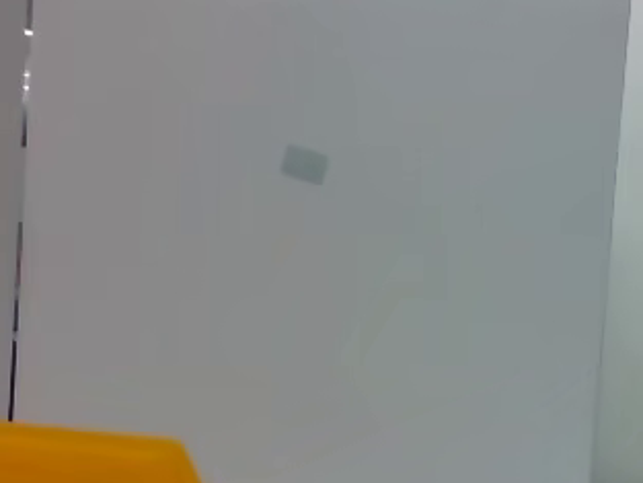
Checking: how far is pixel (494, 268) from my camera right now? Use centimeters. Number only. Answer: 82.0
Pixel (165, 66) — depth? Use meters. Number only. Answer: 0.870
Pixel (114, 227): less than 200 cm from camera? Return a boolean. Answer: true
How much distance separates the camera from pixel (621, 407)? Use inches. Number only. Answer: 110.8
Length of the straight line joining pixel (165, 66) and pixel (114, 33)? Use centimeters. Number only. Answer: 4.2
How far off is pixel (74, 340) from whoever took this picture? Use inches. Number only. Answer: 35.0
